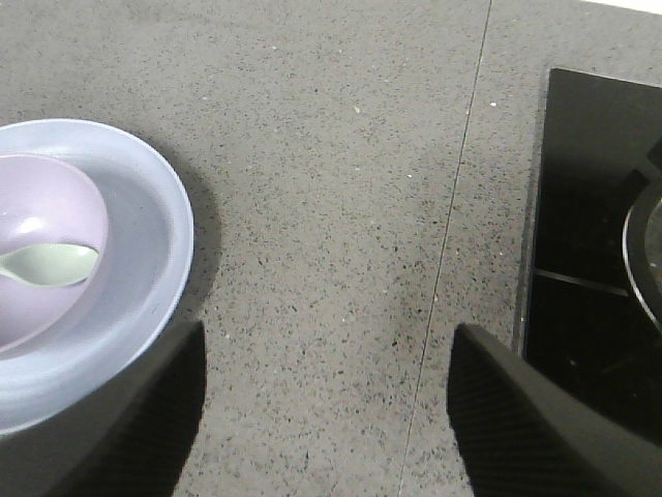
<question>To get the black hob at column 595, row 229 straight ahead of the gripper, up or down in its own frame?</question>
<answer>down</answer>
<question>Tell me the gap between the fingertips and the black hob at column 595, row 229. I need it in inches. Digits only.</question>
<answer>12.4</answer>
